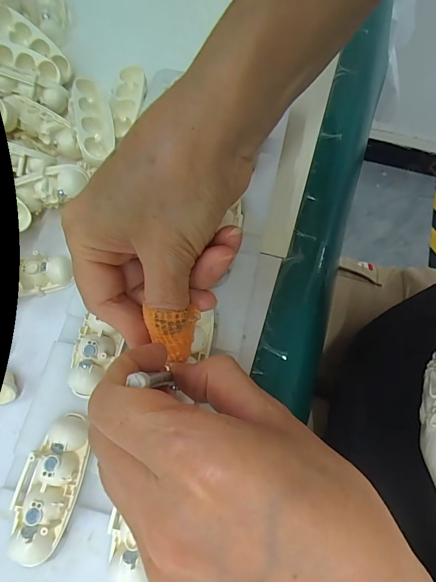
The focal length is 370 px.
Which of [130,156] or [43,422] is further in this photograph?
[43,422]

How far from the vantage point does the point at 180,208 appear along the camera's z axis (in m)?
0.139

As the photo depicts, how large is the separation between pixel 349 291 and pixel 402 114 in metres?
0.876

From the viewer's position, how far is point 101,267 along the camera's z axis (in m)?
0.166

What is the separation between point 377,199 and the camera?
3.983ft

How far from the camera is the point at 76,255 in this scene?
0.162 meters

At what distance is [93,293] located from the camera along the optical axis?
16.9 centimetres

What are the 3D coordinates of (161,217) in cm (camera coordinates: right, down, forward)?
(-2.1, -2.8, 14.0)

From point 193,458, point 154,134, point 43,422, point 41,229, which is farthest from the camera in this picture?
point 41,229

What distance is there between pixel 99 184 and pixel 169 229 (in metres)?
0.033

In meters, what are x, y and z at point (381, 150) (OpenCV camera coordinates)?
(0.524, -0.451, 1.169)

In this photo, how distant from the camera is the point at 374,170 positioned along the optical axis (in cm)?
122.3

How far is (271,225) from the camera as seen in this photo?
0.233 meters

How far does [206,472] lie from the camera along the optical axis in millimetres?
96

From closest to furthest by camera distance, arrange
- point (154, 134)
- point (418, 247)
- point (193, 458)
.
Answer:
1. point (193, 458)
2. point (154, 134)
3. point (418, 247)

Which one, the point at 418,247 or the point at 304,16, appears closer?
the point at 304,16

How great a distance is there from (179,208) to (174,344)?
2.57 inches

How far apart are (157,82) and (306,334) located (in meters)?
0.205

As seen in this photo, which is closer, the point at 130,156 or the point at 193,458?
the point at 193,458

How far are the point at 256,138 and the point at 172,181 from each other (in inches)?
1.68

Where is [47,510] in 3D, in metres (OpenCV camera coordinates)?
(-0.076, 0.098, 0.164)

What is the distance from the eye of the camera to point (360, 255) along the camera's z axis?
1144 millimetres

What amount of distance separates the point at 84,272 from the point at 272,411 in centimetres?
10.1
